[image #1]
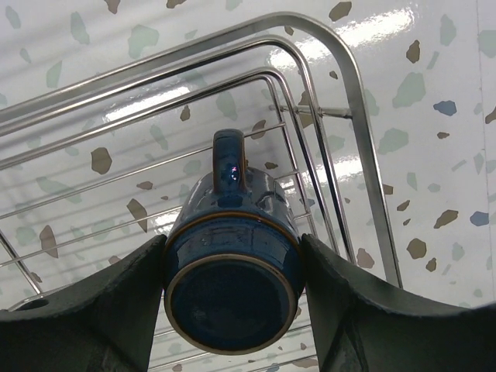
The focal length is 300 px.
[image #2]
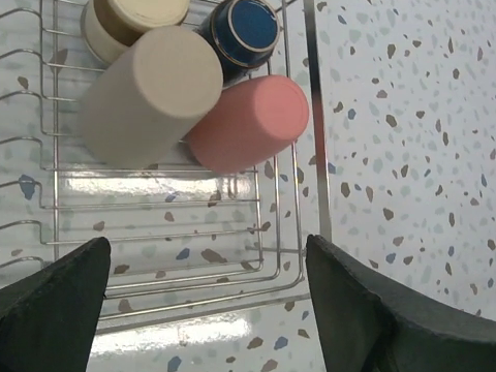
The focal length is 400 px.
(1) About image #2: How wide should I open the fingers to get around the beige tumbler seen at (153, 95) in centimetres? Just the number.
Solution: 6.5
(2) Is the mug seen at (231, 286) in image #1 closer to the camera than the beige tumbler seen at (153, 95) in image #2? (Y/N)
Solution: Y
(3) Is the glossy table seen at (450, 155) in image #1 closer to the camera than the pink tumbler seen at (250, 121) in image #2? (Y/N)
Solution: Y
